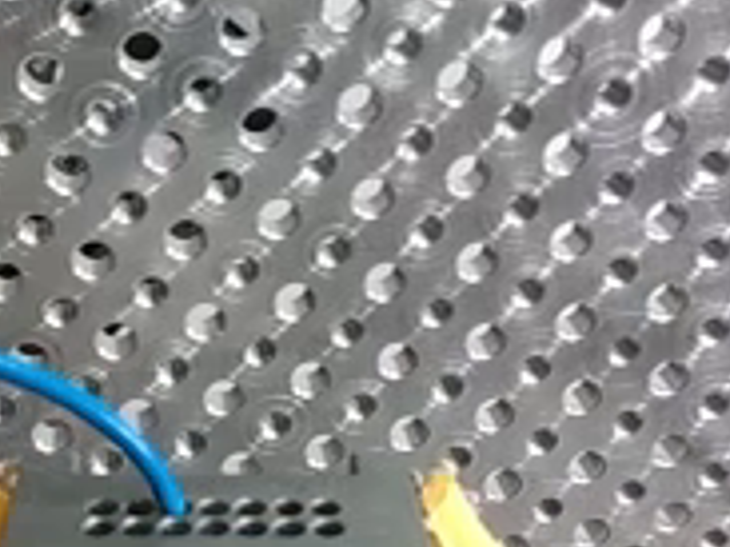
(1) In terms of distance to the camera, which is greater: the spot at [624, 365] or the spot at [372, 97]?
Solution: the spot at [624, 365]
(2) Let me know the depth of the spot at [265, 21].
Solution: 24 centimeters
(3) Which one is closer to the lens, the spot at [488, 465] or the spot at [221, 45], in this image?
Solution: the spot at [221, 45]
